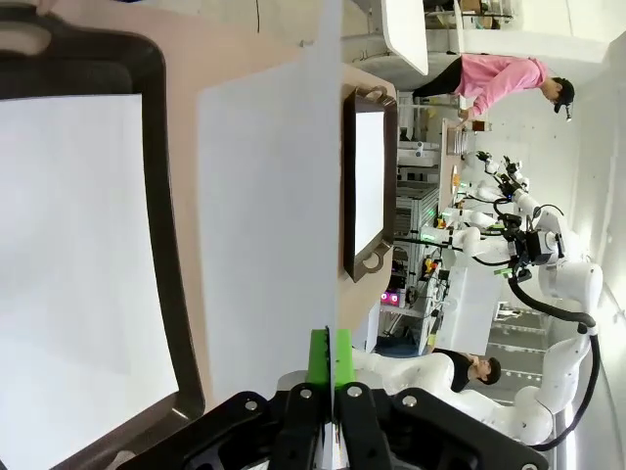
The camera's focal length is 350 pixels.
Prompt: How far is point 26,290 from me, looking through this camera? Roughly is fine. Reply in plain English.
Response: 19 centimeters from the camera.

Prompt: What is the distance between point 26,290 and the held sheet at 269,195, measured point to point? Roughly is fine. Reply in plain English.
Response: Roughly 32 centimeters in a straight line.

Prompt: What's the z-distance of the held sheet at 269,195 from the camera? Roughly is fine. Reply in plain English.
Response: 46 centimeters.

Prompt: Looking at this photo, what's the depth of point 483,179? Roughly is fine. Reply in plain English.
Response: I'd estimate 433 centimeters.

Prompt: Would you say point 74,329 is behind point 605,285, depth-wise, from the camera's view? Answer yes or no.
Response: no

